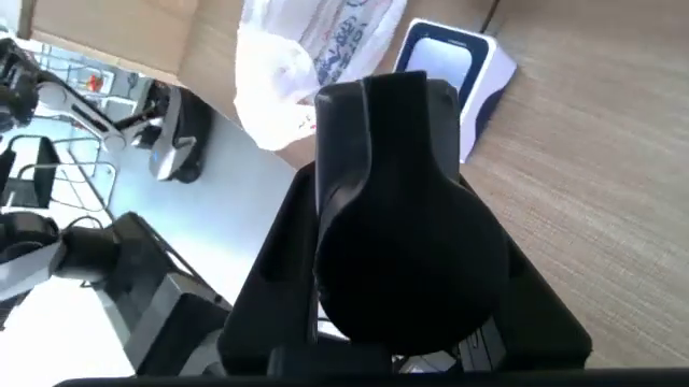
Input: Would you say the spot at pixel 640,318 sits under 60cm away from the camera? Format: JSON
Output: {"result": true}
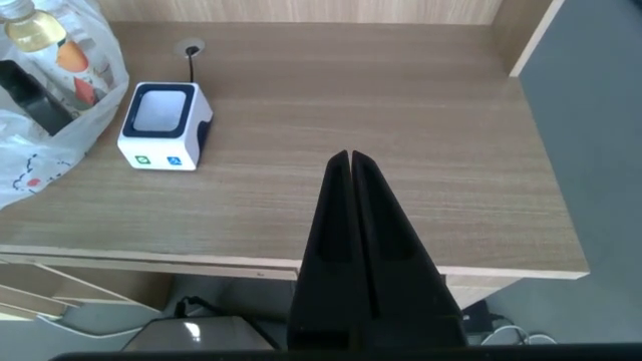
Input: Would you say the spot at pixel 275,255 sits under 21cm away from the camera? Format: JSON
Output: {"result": false}
